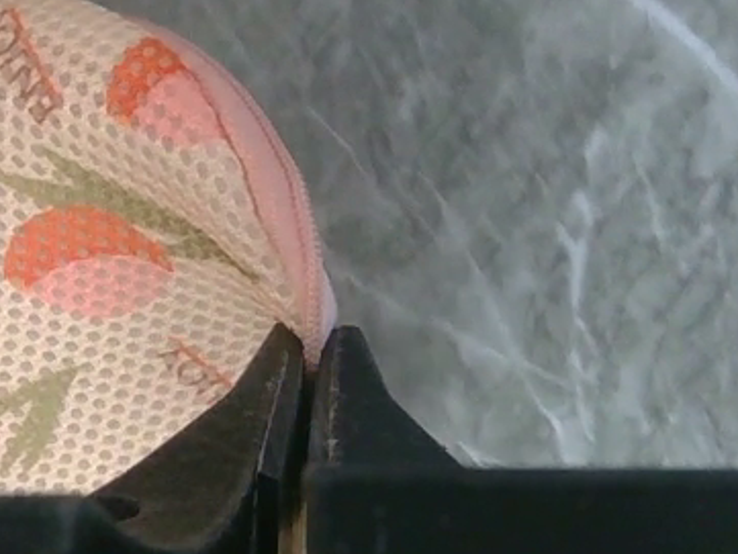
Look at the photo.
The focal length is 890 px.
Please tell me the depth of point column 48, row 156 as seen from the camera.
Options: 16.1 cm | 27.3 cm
16.1 cm

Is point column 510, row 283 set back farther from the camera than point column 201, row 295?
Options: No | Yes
Yes

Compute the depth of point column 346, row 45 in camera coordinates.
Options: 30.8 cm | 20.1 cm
20.1 cm

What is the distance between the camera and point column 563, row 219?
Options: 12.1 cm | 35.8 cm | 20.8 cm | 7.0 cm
20.8 cm

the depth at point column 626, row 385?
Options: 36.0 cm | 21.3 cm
21.3 cm

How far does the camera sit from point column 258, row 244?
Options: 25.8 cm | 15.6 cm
15.6 cm

